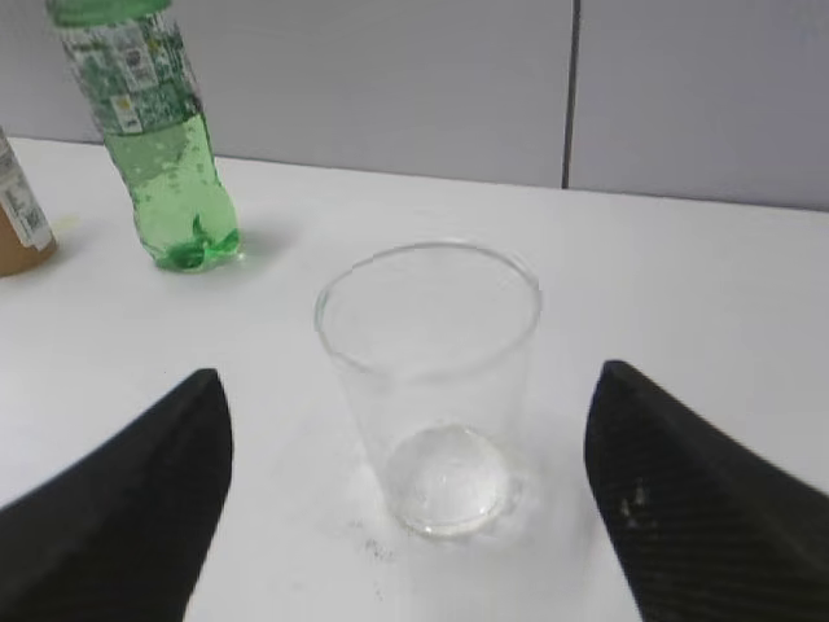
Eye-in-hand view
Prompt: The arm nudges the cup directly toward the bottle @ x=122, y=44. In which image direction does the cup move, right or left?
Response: left

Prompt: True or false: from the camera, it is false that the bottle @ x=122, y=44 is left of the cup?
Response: false

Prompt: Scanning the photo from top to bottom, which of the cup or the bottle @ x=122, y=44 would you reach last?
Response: the cup

